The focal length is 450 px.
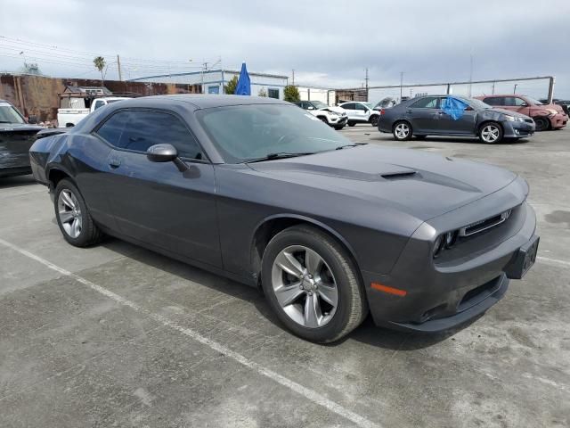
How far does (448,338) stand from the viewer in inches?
114

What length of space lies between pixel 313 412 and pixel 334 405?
0.12 metres

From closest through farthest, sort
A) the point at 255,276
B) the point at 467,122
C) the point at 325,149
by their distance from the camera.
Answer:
the point at 255,276 < the point at 325,149 < the point at 467,122

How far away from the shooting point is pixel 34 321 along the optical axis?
3254mm

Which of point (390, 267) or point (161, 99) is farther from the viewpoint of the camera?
point (161, 99)

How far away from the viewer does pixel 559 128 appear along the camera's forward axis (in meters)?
19.1

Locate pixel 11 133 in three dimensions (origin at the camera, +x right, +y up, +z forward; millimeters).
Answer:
(-4860, 1430, 8039)

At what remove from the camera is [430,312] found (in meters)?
2.47

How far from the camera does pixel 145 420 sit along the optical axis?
7.27 ft

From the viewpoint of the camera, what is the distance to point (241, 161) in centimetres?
321

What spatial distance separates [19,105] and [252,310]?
26.3 meters

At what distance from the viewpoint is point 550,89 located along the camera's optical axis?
23203 mm

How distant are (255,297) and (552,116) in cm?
1887

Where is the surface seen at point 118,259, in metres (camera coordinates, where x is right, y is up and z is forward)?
(-1.65, -0.44, 4.47)

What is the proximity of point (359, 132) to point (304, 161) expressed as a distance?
18.0m

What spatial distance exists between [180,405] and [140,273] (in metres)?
1.98

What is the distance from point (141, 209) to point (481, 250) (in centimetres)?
263

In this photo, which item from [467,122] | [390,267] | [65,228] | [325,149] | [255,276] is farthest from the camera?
[467,122]

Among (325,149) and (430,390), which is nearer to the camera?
(430,390)

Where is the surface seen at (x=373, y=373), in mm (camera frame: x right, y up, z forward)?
(500, -897, 2555)

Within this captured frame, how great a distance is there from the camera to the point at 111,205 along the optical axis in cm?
414

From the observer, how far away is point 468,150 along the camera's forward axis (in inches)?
487

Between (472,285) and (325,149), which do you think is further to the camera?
(325,149)
